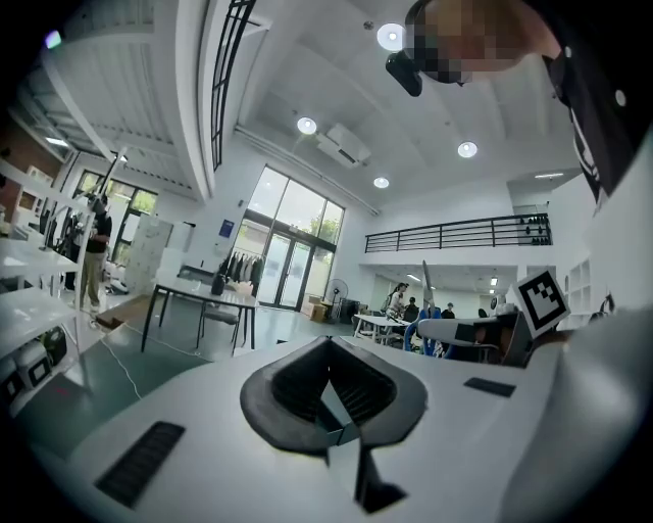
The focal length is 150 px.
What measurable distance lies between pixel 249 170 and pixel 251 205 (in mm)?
1125

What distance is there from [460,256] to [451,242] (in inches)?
20.87

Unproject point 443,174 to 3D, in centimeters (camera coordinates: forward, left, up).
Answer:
(427.4, -408.9, 306.2)

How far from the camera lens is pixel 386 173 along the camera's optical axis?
16.860ft

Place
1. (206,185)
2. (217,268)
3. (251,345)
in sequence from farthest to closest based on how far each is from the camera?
(217,268) → (206,185) → (251,345)

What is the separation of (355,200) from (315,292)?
395.3 centimetres

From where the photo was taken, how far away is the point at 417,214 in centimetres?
497.1

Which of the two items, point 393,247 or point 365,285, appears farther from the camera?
point 365,285

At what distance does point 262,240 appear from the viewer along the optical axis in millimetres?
4407

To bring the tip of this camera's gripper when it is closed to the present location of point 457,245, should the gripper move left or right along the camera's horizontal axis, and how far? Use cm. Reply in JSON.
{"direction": "right", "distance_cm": 374.9}

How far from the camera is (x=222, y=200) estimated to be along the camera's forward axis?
355.1cm

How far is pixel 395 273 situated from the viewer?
6.223 m

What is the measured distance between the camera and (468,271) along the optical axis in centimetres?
367.6

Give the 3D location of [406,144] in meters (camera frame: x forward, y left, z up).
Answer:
(3.884, -2.497, 3.678)

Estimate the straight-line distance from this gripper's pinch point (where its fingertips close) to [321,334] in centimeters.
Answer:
366.1

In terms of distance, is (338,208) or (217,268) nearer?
(217,268)

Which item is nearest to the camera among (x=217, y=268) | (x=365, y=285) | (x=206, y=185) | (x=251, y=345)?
(x=251, y=345)

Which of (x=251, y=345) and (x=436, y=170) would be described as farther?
(x=436, y=170)

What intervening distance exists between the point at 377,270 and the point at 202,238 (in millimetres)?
6289

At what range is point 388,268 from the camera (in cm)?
572.5

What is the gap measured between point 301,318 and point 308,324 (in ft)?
1.649

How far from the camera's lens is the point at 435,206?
4520mm

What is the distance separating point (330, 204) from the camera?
589.6cm

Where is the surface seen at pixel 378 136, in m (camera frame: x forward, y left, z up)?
(3.922, -1.572, 3.884)

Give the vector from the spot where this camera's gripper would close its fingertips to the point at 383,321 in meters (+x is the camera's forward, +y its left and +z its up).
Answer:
(2.371, -0.951, -0.996)

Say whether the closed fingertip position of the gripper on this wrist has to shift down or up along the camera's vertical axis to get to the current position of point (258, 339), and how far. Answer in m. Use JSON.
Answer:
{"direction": "down", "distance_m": 1.253}

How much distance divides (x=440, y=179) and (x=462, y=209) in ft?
4.941
